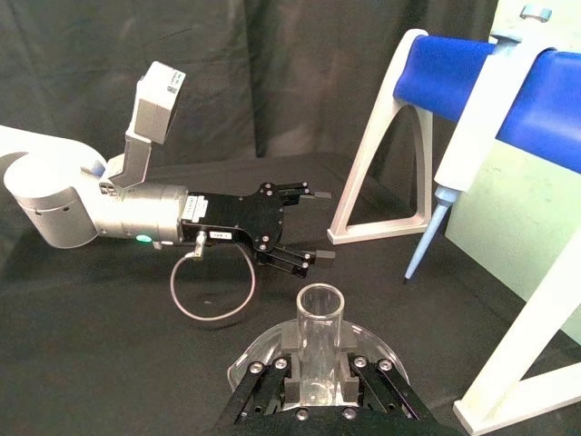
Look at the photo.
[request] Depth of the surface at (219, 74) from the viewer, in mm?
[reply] Looks like 667 mm.
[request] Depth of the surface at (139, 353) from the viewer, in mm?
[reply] Looks like 341 mm.
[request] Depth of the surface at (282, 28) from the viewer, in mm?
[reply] Looks like 678 mm.
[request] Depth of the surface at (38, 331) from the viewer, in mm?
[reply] Looks like 361 mm.
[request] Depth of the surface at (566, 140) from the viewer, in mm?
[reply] Looks like 234 mm.
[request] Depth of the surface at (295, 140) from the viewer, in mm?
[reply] Looks like 803 mm.
